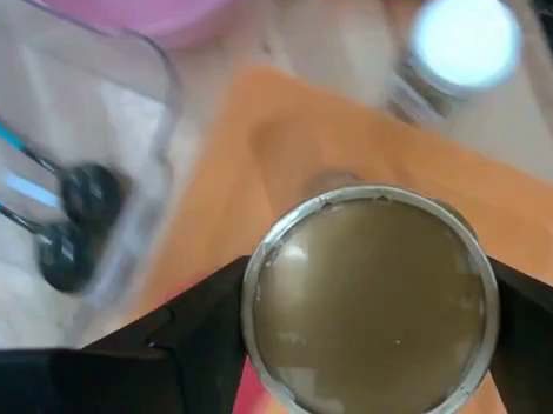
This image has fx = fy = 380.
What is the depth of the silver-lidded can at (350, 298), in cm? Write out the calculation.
Real span ≈ 5.8 cm
Edge pixels: (242, 300), (498, 297)
Span in pixels = √((498 - 242)² + (300 - 297)²) = 256 px
Distance from the camera = focal length · real span / span in pixels = 380 · 5.8 / 256 = 8.6 cm
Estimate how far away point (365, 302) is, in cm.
8.8
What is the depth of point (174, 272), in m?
0.268
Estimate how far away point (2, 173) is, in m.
0.269
